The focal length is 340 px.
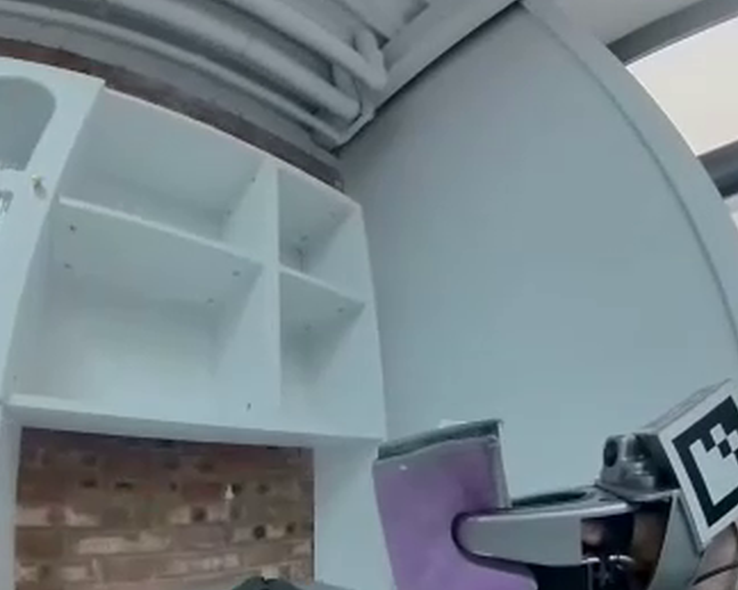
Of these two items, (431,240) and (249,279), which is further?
(431,240)

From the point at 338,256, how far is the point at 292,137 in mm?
842

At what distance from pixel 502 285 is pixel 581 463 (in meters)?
0.513

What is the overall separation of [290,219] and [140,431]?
2.322ft

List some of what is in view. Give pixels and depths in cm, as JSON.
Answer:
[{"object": "cloth", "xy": [438, 518], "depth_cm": 18.5}]

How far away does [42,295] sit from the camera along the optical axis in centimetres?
45.4

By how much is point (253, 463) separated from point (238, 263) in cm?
52.1

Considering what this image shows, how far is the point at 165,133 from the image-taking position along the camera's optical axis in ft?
2.259

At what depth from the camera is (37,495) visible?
375 mm

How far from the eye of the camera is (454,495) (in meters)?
0.190

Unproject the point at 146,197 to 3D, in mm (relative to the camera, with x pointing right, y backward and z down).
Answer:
(-529, -767, -279)

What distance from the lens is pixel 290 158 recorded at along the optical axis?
1.487m

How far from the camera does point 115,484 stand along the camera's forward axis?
0.503 meters

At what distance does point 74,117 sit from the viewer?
0.472m

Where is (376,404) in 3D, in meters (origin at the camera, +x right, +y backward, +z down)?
(0.025, -0.759, 0.241)

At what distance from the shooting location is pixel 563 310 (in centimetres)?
90.4

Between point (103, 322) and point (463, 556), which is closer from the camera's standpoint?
point (463, 556)

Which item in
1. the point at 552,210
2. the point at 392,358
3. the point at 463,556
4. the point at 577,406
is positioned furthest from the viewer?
the point at 392,358
